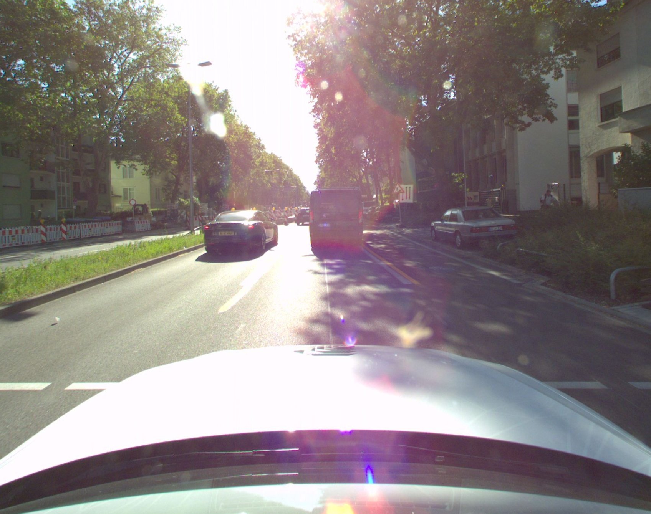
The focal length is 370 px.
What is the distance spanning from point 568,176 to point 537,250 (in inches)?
1094

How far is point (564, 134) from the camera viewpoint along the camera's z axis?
99.5 feet

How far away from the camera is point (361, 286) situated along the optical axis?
7230 mm

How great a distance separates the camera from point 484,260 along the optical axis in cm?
1054

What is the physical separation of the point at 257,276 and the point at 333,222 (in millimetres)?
5734

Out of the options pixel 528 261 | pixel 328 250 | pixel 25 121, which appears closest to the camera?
pixel 528 261

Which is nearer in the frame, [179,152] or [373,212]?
[373,212]

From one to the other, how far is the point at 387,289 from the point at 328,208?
699 centimetres

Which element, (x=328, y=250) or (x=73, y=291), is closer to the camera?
(x=73, y=291)

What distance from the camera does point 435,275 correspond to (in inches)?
333

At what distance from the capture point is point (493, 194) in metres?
29.4

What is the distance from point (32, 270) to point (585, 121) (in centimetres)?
2828

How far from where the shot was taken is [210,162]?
52.8m

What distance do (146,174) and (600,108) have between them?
48.5 m

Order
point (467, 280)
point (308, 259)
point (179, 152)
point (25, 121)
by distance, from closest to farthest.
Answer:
point (467, 280)
point (308, 259)
point (25, 121)
point (179, 152)

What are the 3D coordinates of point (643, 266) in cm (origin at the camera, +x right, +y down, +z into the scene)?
(505, 12, 610)

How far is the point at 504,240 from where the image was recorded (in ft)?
37.7

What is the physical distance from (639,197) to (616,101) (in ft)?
44.2

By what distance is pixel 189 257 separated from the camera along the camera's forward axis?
11.6 m

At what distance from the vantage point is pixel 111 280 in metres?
8.10

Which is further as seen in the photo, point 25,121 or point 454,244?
point 25,121

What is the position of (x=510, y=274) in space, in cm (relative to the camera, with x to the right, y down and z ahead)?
(410, 34, 849)

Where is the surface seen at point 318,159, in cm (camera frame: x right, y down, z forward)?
(-142, -1777, 6622)
